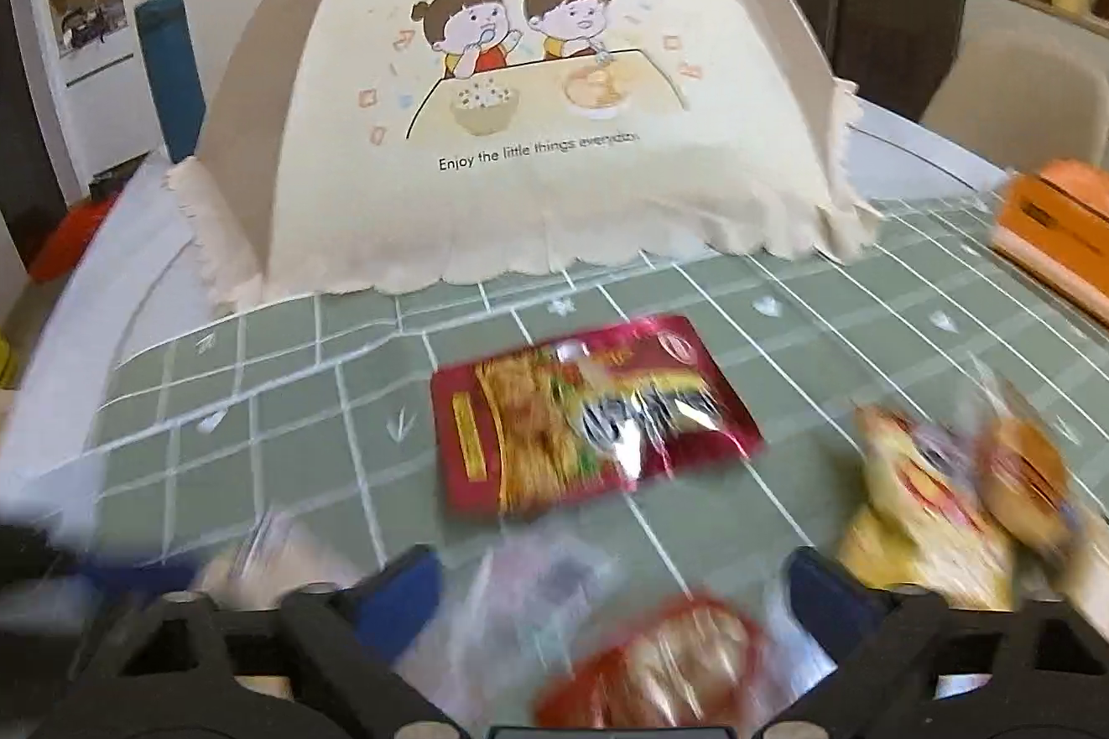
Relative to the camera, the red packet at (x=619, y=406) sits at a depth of 258 mm.
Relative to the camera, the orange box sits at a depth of 321 mm.
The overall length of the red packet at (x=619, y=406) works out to 127 mm.
